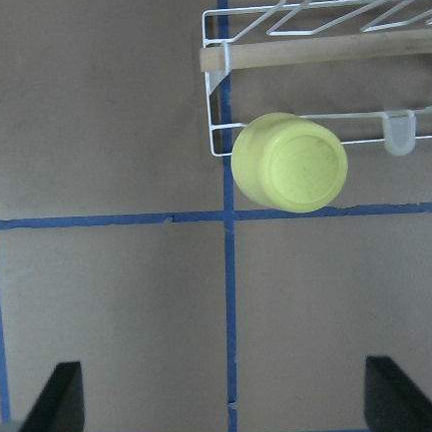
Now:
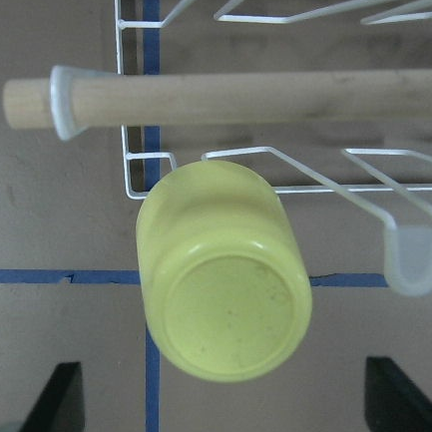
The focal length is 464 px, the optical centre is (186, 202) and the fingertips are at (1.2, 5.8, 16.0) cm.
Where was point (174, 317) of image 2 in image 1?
[275, 171]
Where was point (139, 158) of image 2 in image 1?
[219, 128]
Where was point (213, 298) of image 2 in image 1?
[294, 161]
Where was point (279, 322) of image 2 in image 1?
[331, 172]
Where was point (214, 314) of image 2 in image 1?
[295, 170]
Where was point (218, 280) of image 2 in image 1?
[297, 151]
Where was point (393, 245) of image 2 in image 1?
[387, 128]
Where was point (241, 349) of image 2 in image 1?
[312, 189]
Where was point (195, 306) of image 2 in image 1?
[285, 166]
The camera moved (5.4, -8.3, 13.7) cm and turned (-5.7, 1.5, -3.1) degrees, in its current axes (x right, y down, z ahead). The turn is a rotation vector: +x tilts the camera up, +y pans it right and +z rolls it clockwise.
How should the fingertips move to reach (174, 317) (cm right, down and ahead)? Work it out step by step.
Same point in image 1: (275, 171)
Lens distortion: small
Without the rotation = (275, 171) rotated by (5.7, -1.5, 3.1) degrees = (266, 129)
Shift in y = 129 - 317 = -188 px
Pixels from centre = 129 - 202 = -73 px
Depth = (focal length × move down - pixels from centre × move ahead) / shift = (464 × (-8.3) - (-73) × 13.7) / (-188) = (-3851.2 - (-1000.1)) / (-188) = -2851.1 / (-188) = 15.2 cm
Right of the camera = (x - centre x) × depth / focal length = (174 - 186) × 15.2 / 464 = -0.4 cm
Down from the camera = (y - centre y) × depth / focal length = (317 - 202) × 15.2 / 464 = 3.8 cm
Offset = (right, down, depth) - fingertips = (-0.4, 3.8, 15.2) - (1.2, 5.8, 16.0) = (-1.6, -2.0, -0.8) cm
Between the fingers? no
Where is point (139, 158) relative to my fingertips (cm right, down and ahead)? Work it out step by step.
Same point in image 1: (219, 128)
Lens distortion: small
Without the rotation = (219, 128) rotated by (5.7, -1.5, 3.1) degrees = (213, 82)
Shift in y = 82 - 158 = -76 px
Pixels from centre = 82 - 202 = -120 px
Depth = (focal length × move down - pixels from centre × move ahead) / shift = (464 × (-8.3) - (-120) × 13.7) / (-76) = (-3851.2 - (-1644)) / (-76) = -2207.2 / (-76) = 29.0 cm
Right of the camera = (x - centre x) × depth / focal length = (139 - 186) × 29.0 / 464 = -2.9 cm
Down from the camera = (y - centre y) × depth / focal length = (158 - 202) × 29.0 / 464 = -2.8 cm
Offset = (right, down, depth) - fingertips = (-2.9, -2.8, 29.0) - (1.2, 5.8, 16.0) = (-4.1, -8.6, 13.0) cm
Between the fingers? no
